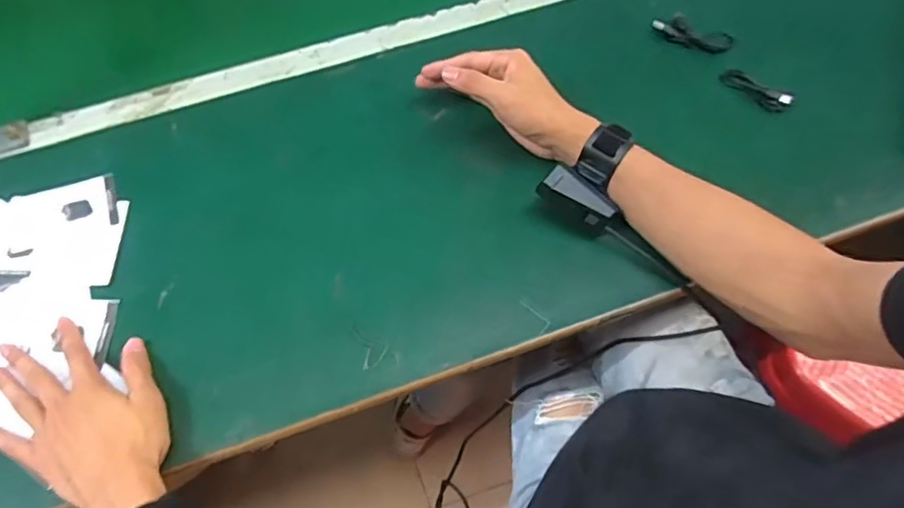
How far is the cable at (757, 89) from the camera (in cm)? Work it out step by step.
Edges: (720, 75), (790, 108)
Physical size ≈ 8.1 cm
Apparent size = √((790 - 720)² + (108 - 75)²) = 77 px
Focal length ≈ 560 px
Depth = focal length · physical size / apparent size = 560 · 8.1 / 77 = 58.9 cm
